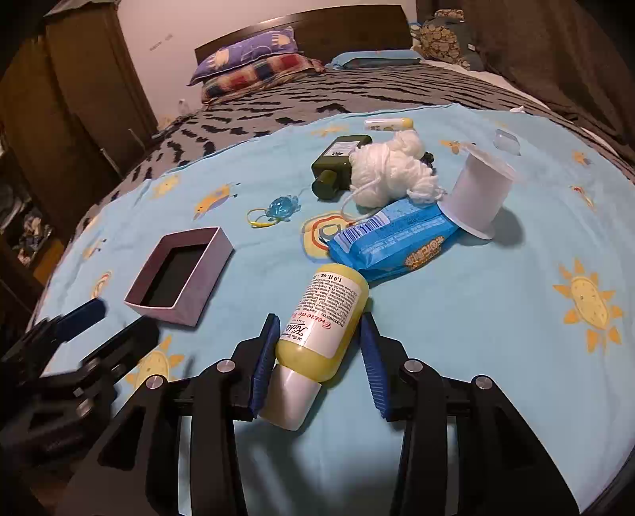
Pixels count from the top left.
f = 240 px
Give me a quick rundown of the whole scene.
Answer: A bed is covered with a light blue printed cloth, with pillows near a dark headboard at the back. On the cloth are a yellow bottle, an open pink box, a blue packet, a dark green bottle, a bundle of white yarn and a few small items. Black gripper jaws reach in from the bottom, on either side of the yellow bottle.
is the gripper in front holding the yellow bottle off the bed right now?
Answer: No, it's lying on the cloth.
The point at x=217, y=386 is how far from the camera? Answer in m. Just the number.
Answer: 0.066
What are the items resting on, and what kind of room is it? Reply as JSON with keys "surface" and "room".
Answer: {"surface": "light blue cloth with a printed pattern, spread on a bed", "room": "bedroom"}
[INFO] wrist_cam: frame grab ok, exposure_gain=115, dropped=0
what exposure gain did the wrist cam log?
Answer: The wrist cam logged an exposure gain of 115.
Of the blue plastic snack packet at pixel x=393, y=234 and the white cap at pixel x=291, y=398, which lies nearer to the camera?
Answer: white cap
